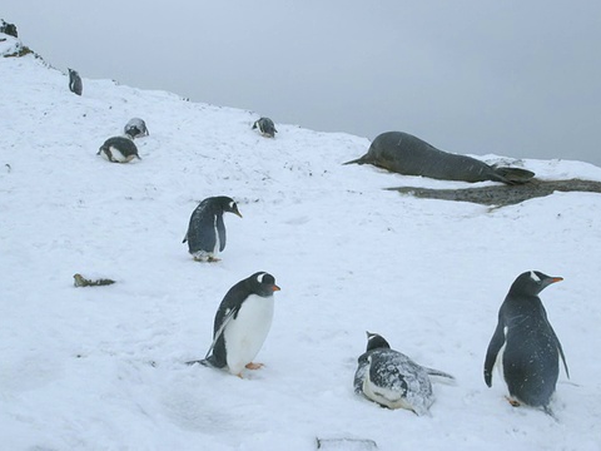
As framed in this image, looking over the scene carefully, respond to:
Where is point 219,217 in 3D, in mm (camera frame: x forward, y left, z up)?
(9885, 1516, 154)

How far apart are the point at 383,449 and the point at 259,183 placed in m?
11.9

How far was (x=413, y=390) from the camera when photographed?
5.18 metres

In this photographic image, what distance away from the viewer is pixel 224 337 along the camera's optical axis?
5.68 metres

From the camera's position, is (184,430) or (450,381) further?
(450,381)

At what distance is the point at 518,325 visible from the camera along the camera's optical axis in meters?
5.58

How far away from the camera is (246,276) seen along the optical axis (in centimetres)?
929

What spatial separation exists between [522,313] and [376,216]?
24.6 feet

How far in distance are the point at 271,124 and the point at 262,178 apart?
5.23 meters

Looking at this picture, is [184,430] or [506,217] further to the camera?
[506,217]

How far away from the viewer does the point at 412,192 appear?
15259mm

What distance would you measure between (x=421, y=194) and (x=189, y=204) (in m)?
6.42

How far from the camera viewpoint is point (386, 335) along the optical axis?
23.6ft

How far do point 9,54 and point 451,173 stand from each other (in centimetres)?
2074

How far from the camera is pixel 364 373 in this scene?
18.2 feet

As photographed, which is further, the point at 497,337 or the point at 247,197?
the point at 247,197

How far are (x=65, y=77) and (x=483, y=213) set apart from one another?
19.5 metres

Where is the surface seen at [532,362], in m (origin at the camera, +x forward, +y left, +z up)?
(5.35, -2.33, -1.38)

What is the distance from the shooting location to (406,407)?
521 cm

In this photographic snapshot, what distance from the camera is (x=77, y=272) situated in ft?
27.8

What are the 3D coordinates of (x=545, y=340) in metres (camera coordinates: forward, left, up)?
(5.47, -2.52, -1.18)

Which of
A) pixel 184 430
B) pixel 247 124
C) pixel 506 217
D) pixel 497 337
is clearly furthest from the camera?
pixel 247 124

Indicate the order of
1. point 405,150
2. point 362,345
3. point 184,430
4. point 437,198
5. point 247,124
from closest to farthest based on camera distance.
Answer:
point 184,430
point 362,345
point 437,198
point 405,150
point 247,124
